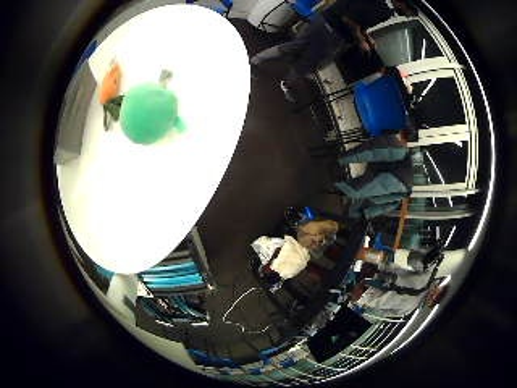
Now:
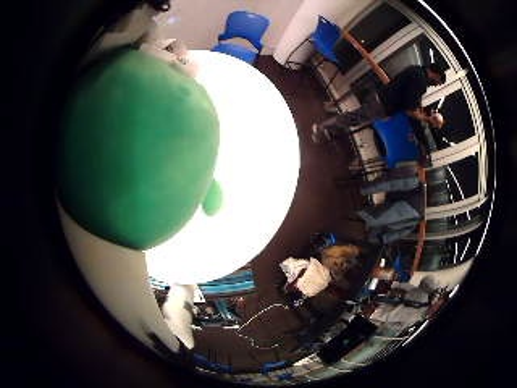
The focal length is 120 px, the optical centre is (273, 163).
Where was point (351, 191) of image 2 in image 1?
[328, 162]
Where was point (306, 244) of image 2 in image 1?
[279, 221]
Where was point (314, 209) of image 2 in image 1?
[287, 181]
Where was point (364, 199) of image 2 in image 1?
[341, 171]
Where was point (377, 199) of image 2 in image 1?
[355, 172]
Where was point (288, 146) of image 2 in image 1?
[231, 77]
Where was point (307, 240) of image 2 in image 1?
[281, 215]
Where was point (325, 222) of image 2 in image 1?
[300, 195]
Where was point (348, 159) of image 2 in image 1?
[324, 129]
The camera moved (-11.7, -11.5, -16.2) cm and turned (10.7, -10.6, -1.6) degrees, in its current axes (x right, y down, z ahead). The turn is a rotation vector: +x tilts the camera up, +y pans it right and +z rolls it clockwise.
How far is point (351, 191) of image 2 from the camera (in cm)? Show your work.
Match in image 1: (328, 162)
Lens distortion: too large to triangulate
Depth ≈ 168.5 cm
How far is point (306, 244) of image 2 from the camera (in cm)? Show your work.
Match in image 1: (279, 221)
Lens distortion: too large to triangulate
Depth ≈ 120.7 cm
